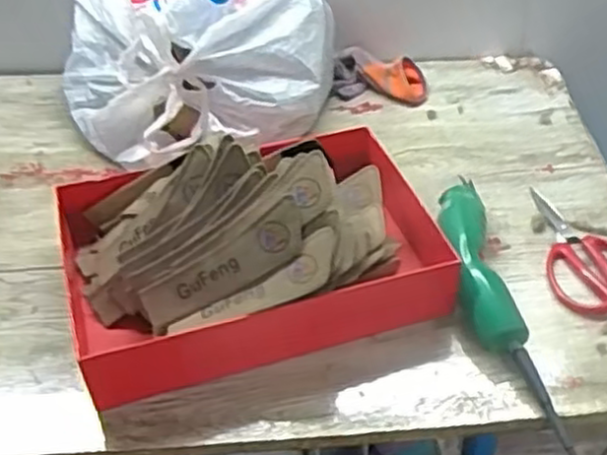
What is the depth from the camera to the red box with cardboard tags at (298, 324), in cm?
69.4
